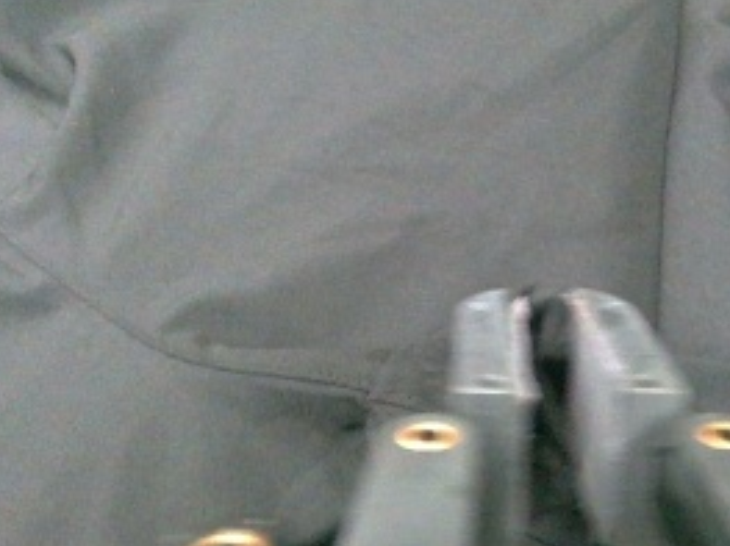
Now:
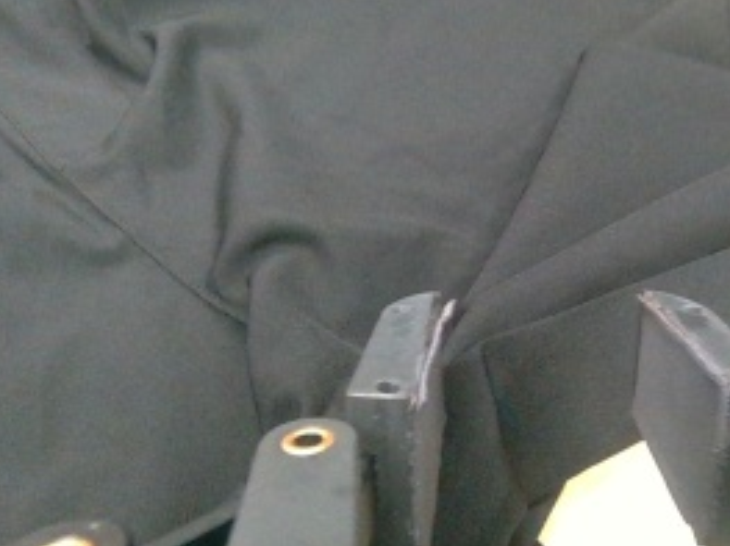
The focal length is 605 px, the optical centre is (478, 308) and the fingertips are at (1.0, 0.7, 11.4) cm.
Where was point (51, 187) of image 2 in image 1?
out of view
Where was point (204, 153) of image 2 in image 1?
[140, 182]
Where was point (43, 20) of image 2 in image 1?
out of view
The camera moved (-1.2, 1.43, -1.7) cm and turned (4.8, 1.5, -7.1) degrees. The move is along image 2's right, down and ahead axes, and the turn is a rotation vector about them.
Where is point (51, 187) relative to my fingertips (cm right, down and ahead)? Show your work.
In image 1: out of view, so can't triangulate
Depth by eye: about 18.5 cm
Right of the camera: about -13.2 cm
Down from the camera: about -3.8 cm
Offset = (right, down, depth) - fingertips = (-13.2, -3.8, 18.5) - (1.0, 0.7, 11.4) = (-14.2, -4.5, 7.1) cm
Between the fingers? no
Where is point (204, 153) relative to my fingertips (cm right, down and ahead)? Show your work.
In image 1: (140, 182)
Lens distortion: small
Corrected for the turn = (140, 182) rotated by (-4.8, -1.5, 7.1) degrees = (140, 191)
Parallax in x = 140 - 204 = -64 px
Pixels from centre = 140 - 478 = -338 px
Depth = (focal length * move right - pixels from centre * move ahead) / parallax = (605 * (-1.2) - (-338) * (-1.7)) / (-64) = (-726 - 574.6) / (-64) = -1300.6 / (-64) = 20.3 cm
Right of the camera = (x - centre x) * depth / focal length = (204 - 478) * 20.3 / 605 = -9.2 cm
Down from the camera = (y - centre y) * depth / focal length = (153 - 308) * 20.3 / 605 = -5.2 cm
Offset = (right, down, depth) - fingertips = (-9.2, -5.2, 20.3) - (1.0, 0.7, 11.4) = (-10.2, -5.9, 8.9) cm
Between the fingers? no
